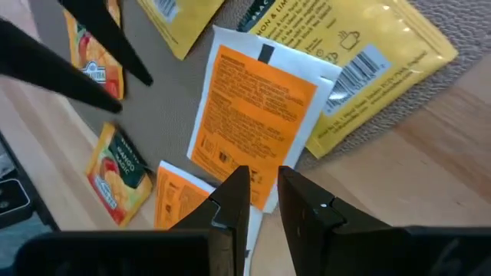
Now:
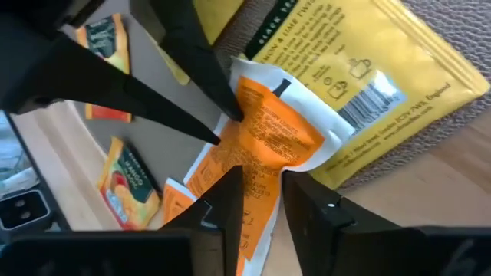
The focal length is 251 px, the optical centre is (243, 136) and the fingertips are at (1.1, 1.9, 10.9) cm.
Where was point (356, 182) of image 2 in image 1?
[346, 146]
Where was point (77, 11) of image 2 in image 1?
out of view
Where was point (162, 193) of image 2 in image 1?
[155, 177]
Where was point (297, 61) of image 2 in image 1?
[290, 35]
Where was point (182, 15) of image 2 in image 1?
out of view
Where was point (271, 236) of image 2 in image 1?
[264, 216]
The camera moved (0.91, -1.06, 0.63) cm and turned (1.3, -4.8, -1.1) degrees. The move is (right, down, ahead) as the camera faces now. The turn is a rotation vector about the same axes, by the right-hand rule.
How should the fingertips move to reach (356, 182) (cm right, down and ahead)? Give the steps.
In image 1: (346, 146)
Lens distortion: small
Without the rotation = (346, 146) rotated by (-1.3, 4.8, 1.1) degrees = (371, 154)
Disparity in y = 154 − 182 = -28 px
Pixels from centre = 154 − 136 = 18 px
Depth = (focal length × move down − pixels from centre × move ahead) ÷ disparity = (251 × (-1.06) − 18 × 0.63) ÷ (-28) = (-266.06 − 11.34) ÷ (-28) = -277.4 ÷ (-28) = 9.9 cm
Right of the camera = (x − centre x) × depth ÷ focal length = (356 − 243) × 9.9 ÷ 251 = 4.5 cm
Down from the camera = (y − centre y) × depth ÷ focal length = (182 − 136) × 9.9 ÷ 251 = 1.8 cm
From the fingertips = (right, down, depth) − fingertips = (4.5, 1.8, 9.9) − (1.1, 1.9, 10.9) = (3.4, -0.1, -1.0) cm
Between the fingers? maybe
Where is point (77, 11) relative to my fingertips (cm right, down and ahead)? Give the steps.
In image 1: out of view, so can't triangulate
Estimated depth ≈ 9.1 cm
Right of the camera = (x − centre x) × depth ÷ focal length = (77 − 243) × 9.1 ÷ 251 = -6.0 cm
Down from the camera = (y − centre y) × depth ÷ focal length = (11 − 136) × 9.1 ÷ 251 = -4.5 cm
From the fingertips = (right, down, depth) − fingertips = (-6.0, -4.5, 9.1) − (1.1, 1.9, 10.9) = (-7.1, -6.4, -1.8) cm
Between the fingers? no
